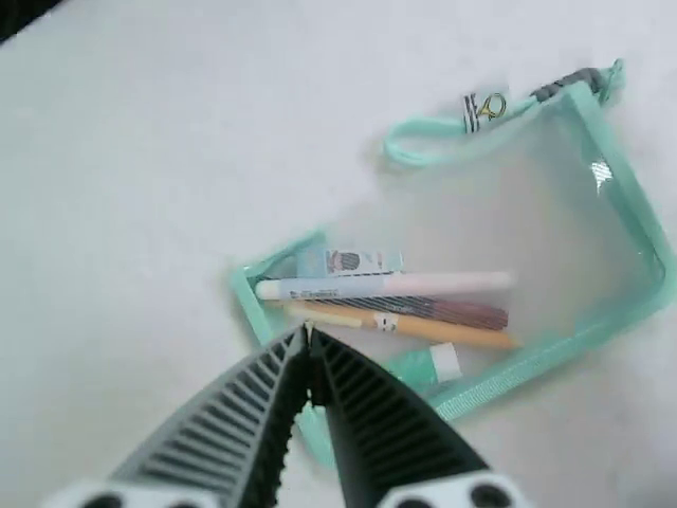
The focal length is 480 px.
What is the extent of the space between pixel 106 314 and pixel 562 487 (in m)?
0.28

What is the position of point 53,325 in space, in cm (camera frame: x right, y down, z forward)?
(-18.8, 4.5, 31.5)

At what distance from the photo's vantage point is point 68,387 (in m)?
0.31

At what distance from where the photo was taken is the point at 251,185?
0.973 ft

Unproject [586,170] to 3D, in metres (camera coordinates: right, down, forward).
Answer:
(0.133, -0.047, 0.259)

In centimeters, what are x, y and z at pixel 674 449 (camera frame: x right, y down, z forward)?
(17.2, 9.9, 24.5)

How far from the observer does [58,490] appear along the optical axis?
303mm

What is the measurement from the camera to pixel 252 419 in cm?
9.6

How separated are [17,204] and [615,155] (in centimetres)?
37.4

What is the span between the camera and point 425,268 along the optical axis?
0.890 feet

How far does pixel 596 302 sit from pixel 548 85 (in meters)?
0.12

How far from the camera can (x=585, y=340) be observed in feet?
0.82

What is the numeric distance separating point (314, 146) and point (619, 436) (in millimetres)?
232

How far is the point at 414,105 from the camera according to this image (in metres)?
0.28

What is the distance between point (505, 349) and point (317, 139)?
0.16 metres

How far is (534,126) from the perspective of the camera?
26.6cm

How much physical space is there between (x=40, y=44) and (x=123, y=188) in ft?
0.41

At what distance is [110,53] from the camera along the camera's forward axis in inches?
12.66
